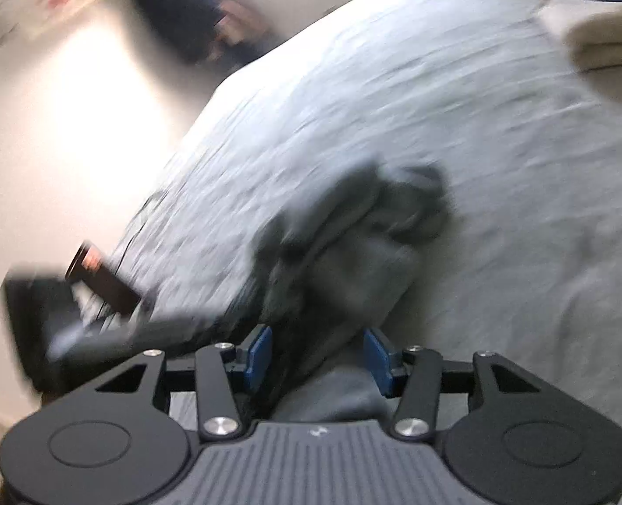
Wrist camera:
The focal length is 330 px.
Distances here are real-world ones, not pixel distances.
measured distance the point at (345, 8) to the point at (283, 93)	699 millimeters
depth margin the point at (180, 138) over the point at (336, 499)	2025 millimeters
the point at (283, 93) camera distance	788 millimeters
farther of the point at (484, 64) and the point at (345, 8)	the point at (345, 8)
the point at (495, 27) camera distance	341 millimeters
d(the point at (180, 138), the point at (336, 499))	2378 millimeters
